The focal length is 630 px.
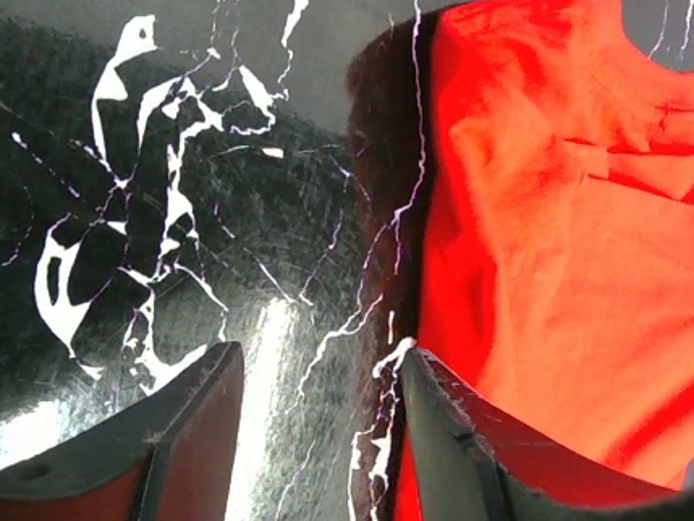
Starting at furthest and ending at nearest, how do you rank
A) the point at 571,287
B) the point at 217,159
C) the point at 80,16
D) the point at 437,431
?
1. the point at 571,287
2. the point at 217,159
3. the point at 80,16
4. the point at 437,431

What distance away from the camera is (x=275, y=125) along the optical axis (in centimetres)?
16.9

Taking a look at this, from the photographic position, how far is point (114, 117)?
5.65 inches

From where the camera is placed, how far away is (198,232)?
0.162 meters

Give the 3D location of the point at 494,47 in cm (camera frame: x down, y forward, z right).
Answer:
(-6.4, 19.3, 4.4)

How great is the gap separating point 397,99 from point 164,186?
3.06 inches

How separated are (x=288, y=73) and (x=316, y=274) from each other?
57mm

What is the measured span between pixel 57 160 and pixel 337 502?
142 millimetres

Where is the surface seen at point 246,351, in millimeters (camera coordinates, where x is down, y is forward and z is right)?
(26, 178, -29)

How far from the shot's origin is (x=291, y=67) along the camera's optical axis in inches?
6.65

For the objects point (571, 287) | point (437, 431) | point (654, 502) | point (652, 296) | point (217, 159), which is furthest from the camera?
point (652, 296)

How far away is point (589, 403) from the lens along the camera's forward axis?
26.0cm

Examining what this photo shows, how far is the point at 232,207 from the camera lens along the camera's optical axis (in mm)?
166

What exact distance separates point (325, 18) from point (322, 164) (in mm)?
39

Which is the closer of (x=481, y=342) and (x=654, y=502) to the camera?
(x=654, y=502)

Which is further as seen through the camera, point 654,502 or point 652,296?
point 652,296

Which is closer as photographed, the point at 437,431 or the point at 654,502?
the point at 654,502

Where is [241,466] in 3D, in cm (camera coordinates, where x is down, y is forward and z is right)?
(6.2, 18.5, -3.1)

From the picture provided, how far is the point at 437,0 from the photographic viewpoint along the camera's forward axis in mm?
195

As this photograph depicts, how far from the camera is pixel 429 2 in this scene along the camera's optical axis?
19.3 centimetres

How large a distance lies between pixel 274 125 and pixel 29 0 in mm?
63

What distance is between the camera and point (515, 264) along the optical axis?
20.7 centimetres

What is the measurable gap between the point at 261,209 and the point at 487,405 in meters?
0.089
